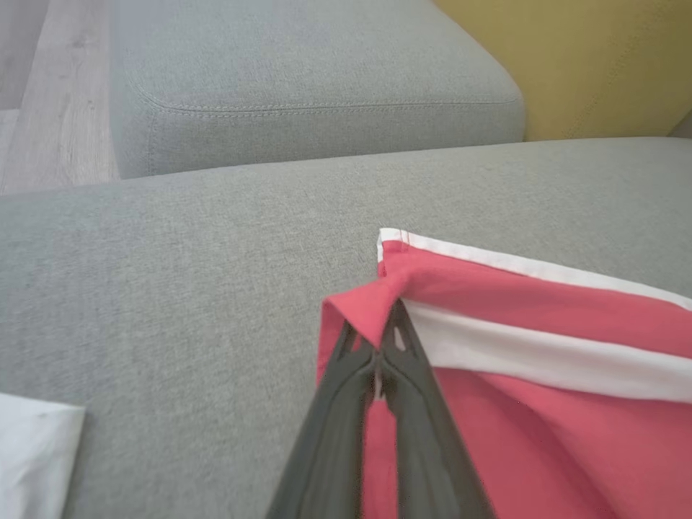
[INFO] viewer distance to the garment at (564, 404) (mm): 150
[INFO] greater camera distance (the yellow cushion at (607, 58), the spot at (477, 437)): yellow cushion at (607, 58)
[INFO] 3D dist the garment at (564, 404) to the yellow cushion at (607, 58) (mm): 535
